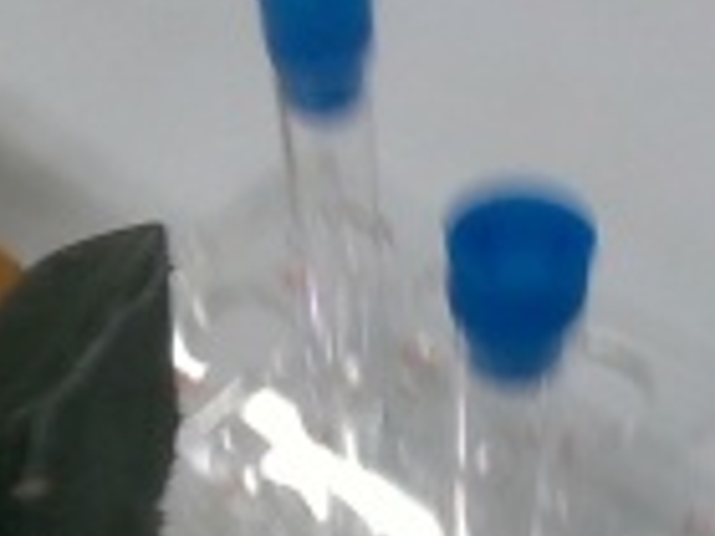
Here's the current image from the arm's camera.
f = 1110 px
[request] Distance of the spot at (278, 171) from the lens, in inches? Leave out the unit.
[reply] 11.8
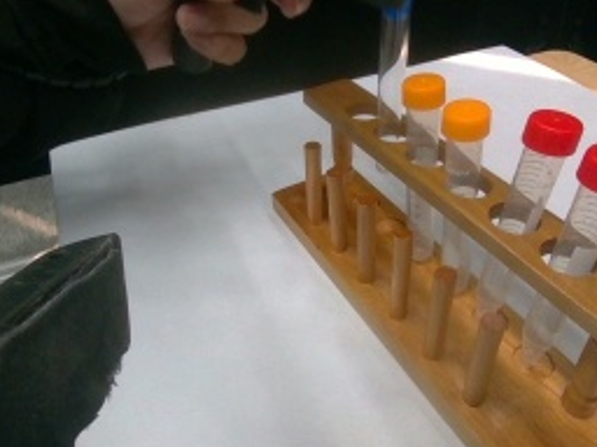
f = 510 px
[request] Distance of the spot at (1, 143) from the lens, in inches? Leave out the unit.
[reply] 12.6
